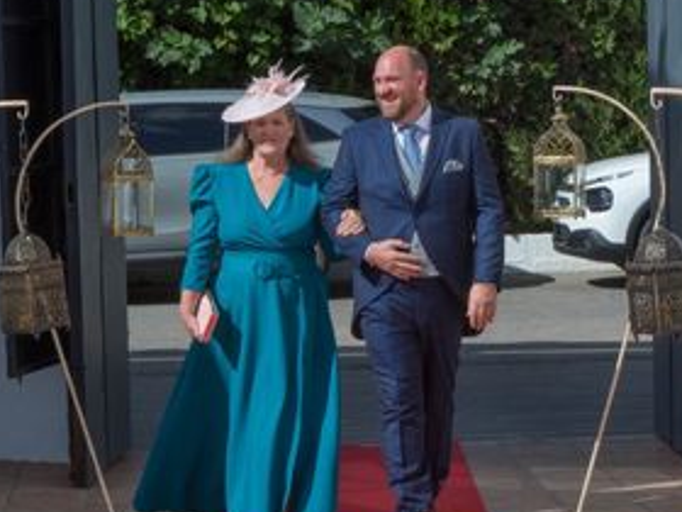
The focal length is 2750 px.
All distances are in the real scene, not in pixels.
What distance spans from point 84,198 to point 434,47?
32.2 feet

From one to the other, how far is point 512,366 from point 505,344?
1183mm

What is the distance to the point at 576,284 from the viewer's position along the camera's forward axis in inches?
822

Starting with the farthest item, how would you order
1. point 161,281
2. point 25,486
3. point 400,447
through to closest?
point 161,281, point 25,486, point 400,447

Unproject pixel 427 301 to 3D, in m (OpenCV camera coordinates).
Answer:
(0.31, 0.16, 9.85)

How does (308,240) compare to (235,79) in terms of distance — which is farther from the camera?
(235,79)

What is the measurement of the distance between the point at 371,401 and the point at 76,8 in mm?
3713

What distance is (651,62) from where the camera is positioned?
12.3 m

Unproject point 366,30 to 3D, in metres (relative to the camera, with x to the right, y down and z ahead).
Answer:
(0.20, -1.72, 21.02)

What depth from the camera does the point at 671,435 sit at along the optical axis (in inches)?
485

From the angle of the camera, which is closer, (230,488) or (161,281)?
(230,488)

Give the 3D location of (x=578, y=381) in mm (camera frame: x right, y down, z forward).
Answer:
(1286, 679, 14921)

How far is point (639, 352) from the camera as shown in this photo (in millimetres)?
16064

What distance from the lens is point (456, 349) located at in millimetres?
9975

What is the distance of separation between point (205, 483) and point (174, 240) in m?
9.28

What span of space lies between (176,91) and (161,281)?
145 centimetres

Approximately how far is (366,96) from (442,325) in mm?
12046

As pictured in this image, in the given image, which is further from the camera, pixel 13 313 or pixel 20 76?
pixel 20 76

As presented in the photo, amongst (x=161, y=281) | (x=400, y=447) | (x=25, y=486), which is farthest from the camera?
(x=161, y=281)

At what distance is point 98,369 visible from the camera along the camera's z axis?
11762 millimetres

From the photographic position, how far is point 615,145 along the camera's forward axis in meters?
21.5

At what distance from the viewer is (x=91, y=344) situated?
459 inches

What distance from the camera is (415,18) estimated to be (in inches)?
832
